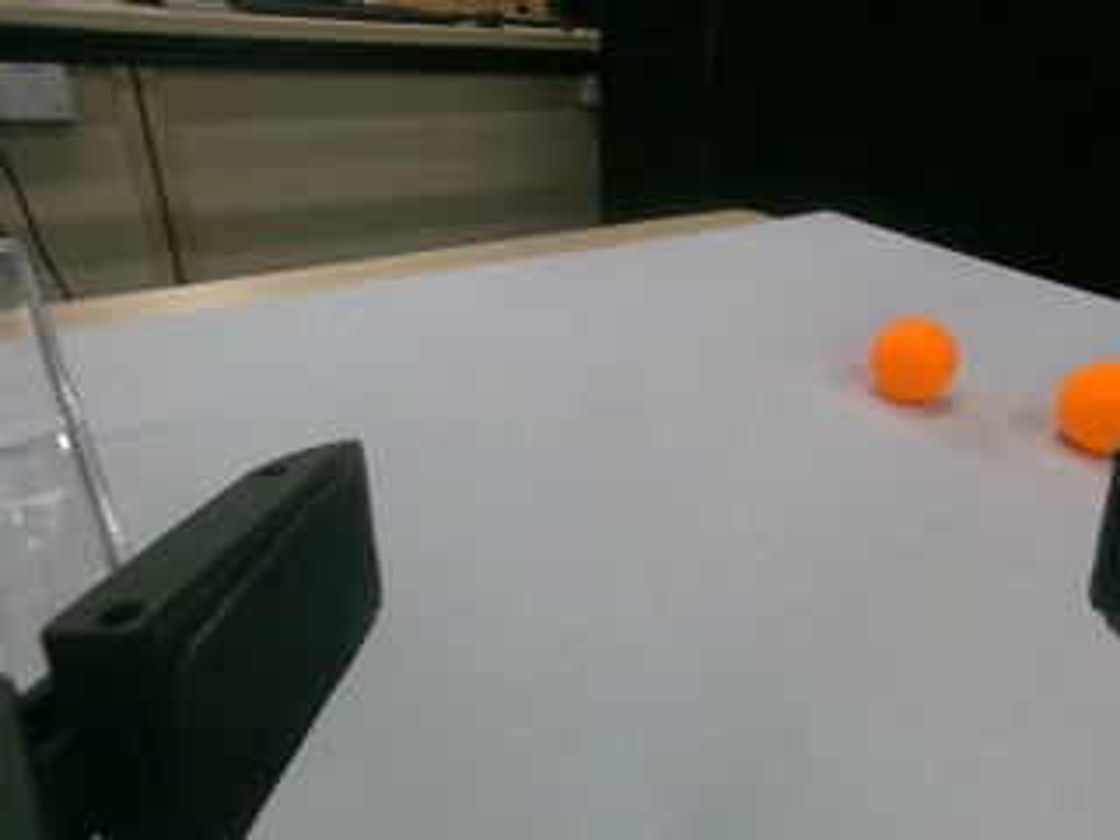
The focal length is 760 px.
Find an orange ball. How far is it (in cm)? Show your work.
Location: (1107, 393)
Endpoints: (1107, 362), (1107, 453)
Size in the image = 453 − 362 = 91 px
True size ≈ 3.9 cm
Distance = focal length × true size ÷ size in the image = 760 × 3.9 ÷ 91 = 32.6 cm
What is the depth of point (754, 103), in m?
1.286
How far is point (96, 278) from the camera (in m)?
1.281
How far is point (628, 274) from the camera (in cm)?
48.9
